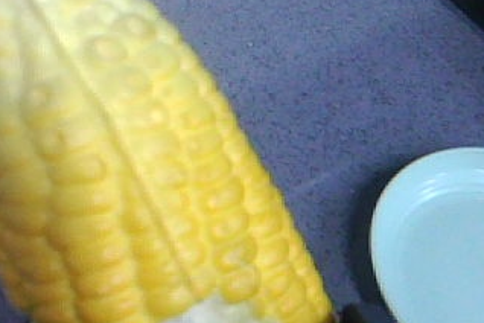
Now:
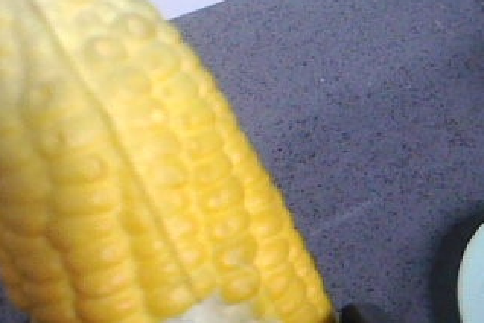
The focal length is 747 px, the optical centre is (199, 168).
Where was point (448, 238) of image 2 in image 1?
[365, 190]
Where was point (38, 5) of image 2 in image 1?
moved
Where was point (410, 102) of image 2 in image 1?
[335, 64]
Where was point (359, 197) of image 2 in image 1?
[283, 154]
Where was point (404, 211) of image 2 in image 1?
[326, 166]
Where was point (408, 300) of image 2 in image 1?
[327, 249]
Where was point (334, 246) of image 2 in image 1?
hidden
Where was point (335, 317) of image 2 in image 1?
on the gripper
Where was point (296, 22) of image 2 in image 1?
out of view
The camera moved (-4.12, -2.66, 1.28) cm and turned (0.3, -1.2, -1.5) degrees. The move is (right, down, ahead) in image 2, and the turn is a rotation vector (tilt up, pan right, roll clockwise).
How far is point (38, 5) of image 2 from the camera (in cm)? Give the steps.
Match in image 1: it moved, so can't triangulate
Depth by eye ≈ 9.4 cm
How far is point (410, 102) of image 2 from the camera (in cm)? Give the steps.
Match in image 1: (335, 64)
Lens distortion: small
Corrected for the turn = (335, 64) rotated by (-0.3, 1.2, 1.5) degrees = (354, 71)
Parallax in x = 354 - 410 = -56 px
Pixels from centre = 354 - 199 = 155 px
Depth = (focal length * move right - pixels from centre * move ahead) / parallax = (747 * (-4.12) - 155 * 1.28) / (-56) = (-3077.64 - 198.4) / (-56) = -3276.04 / (-56) = 58.5 cm
